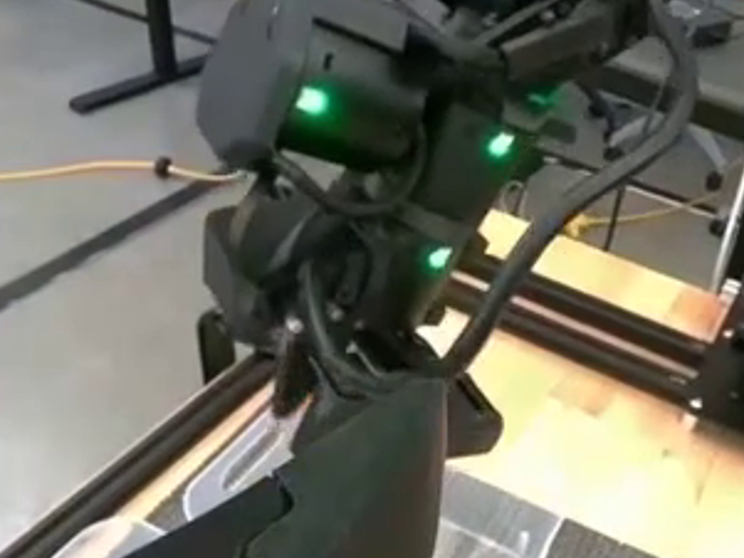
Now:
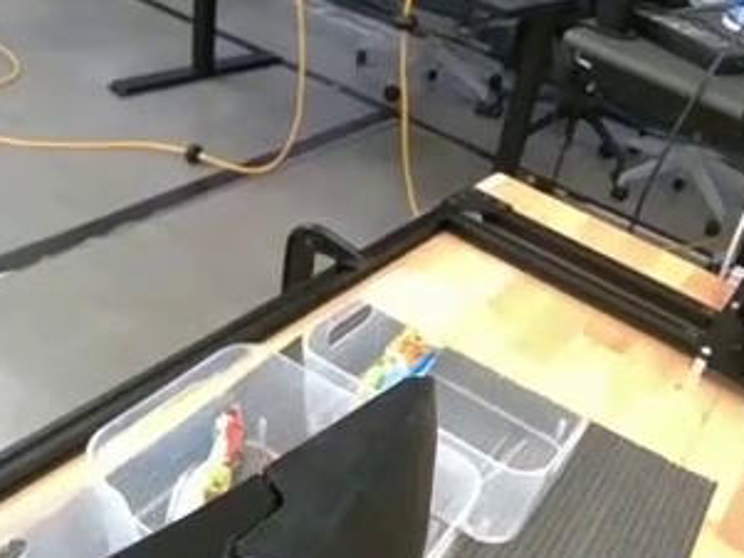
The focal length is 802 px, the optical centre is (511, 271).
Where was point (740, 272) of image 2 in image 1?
[732, 287]
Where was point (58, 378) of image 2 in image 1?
[38, 433]
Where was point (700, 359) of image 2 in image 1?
[690, 413]
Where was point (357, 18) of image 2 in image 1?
out of view
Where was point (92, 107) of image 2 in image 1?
[54, 129]
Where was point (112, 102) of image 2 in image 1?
[74, 121]
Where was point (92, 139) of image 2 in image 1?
[56, 164]
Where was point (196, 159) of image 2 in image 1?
[166, 173]
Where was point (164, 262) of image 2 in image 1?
[141, 290]
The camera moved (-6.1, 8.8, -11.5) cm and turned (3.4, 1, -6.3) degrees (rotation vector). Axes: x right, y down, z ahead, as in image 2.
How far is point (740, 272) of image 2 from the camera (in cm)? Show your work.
In image 1: (732, 287)
Lens distortion: small
With the camera's turn undone = (732, 287) rotated by (-3.4, -1, 6.3) degrees = (712, 358)
Parallax in y = 358 - 272 = 86 px
Pixels from centre = 358 - 271 = 87 px
Depth = (focal length * move down - pixels from centre * move ahead) / parallax = (802 * 8.8 - 87 * (-11.5)) / 86 = (7057.6 - (-1000.5)) / 86 = 8058.1 / 86 = 93.7 cm
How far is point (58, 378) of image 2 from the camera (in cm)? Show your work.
In image 1: (38, 433)
Lens distortion: small
With the camera's turn undone = (38, 433) rotated by (-3.4, -1, 6.3) degrees = (-5, 430)
Parallax in x = -5 - 58 = -63 px
Pixels from centre = -5 - 511 = -516 px
Depth = (focal length * move right - pixels from centre * move ahead) / parallax = (802 * (-6.1) - (-516) * (-11.5)) / (-63) = (-4892.2 - 5934) / (-63) = -10826.2 / (-63) = 171.8 cm
